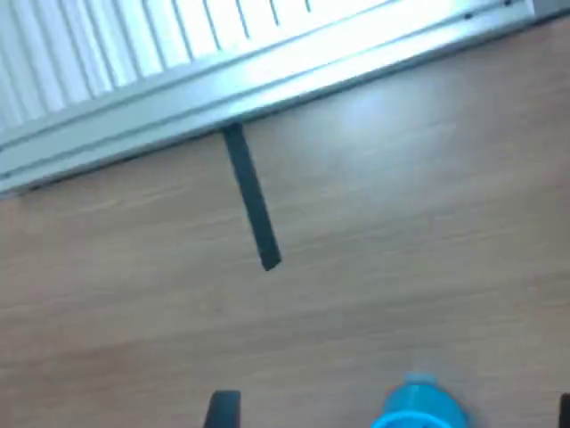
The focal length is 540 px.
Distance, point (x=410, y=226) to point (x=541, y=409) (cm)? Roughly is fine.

Roughly 21 cm.

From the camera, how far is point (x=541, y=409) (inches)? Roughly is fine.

Roughly 21 in.

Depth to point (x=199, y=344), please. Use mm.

Roughly 639 mm.

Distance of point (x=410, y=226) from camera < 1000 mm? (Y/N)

Y.

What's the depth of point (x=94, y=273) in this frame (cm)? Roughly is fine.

Roughly 67 cm.

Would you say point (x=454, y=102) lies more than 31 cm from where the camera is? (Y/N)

Y.

